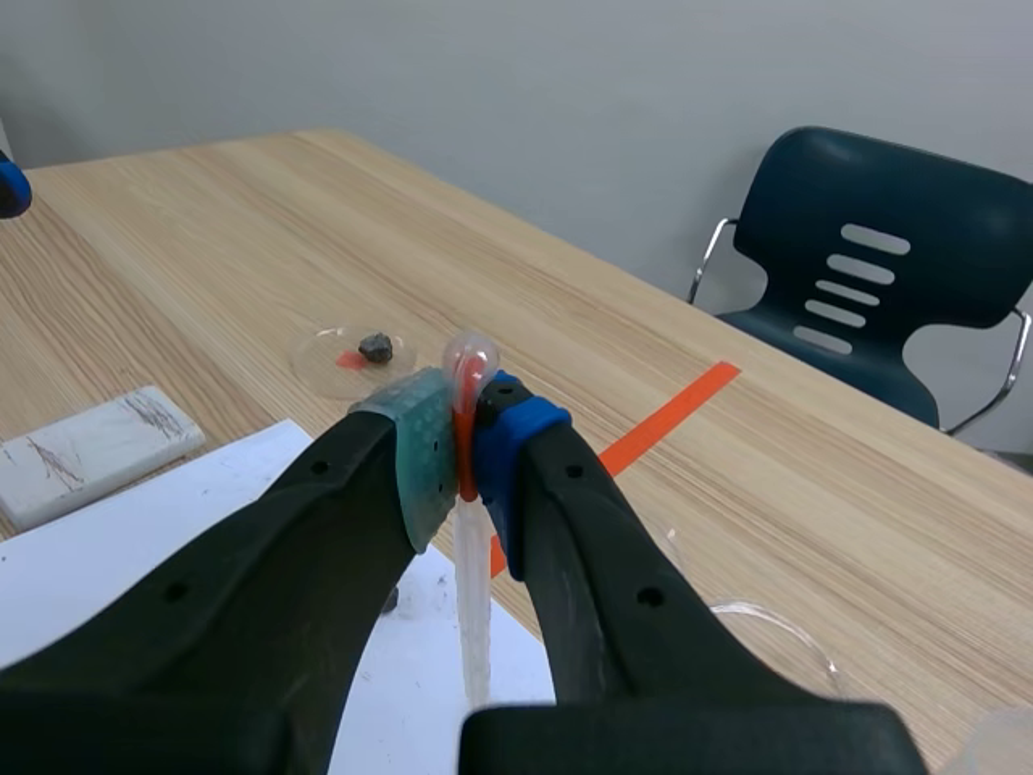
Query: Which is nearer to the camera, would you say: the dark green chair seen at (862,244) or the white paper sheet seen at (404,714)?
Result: The white paper sheet.
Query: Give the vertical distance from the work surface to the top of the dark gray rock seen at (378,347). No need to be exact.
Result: It reaches 2 centimeters.
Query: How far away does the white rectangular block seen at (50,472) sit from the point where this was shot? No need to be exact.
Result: I'd say 34 centimeters.
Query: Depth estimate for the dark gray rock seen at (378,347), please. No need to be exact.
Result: Close to 47 centimeters.
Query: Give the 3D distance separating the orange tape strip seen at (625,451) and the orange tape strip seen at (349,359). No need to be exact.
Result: About 22 centimeters, straight-line.
